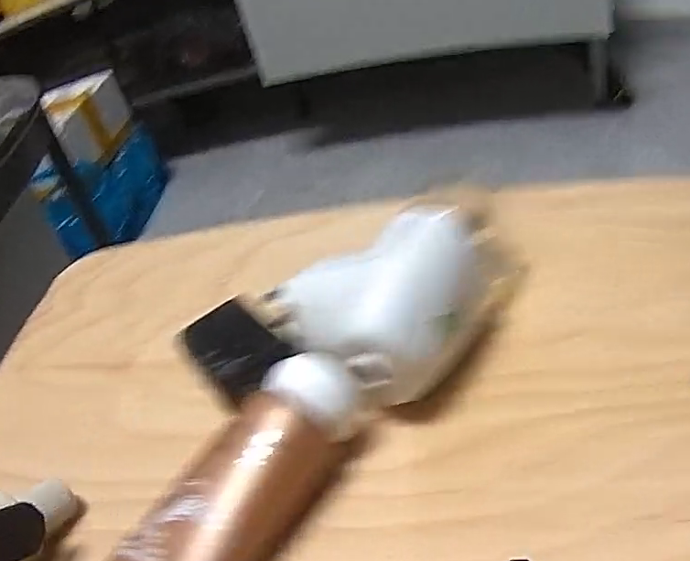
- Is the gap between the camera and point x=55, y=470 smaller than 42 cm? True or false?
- true
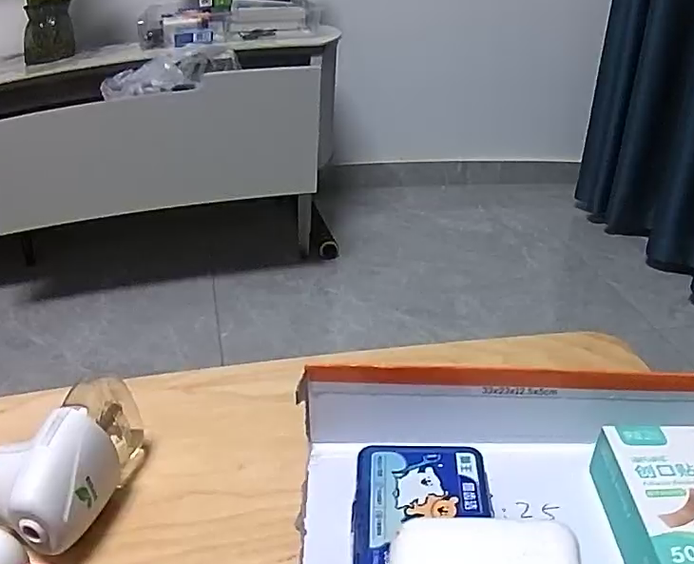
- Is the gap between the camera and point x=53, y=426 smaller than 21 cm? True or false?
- false
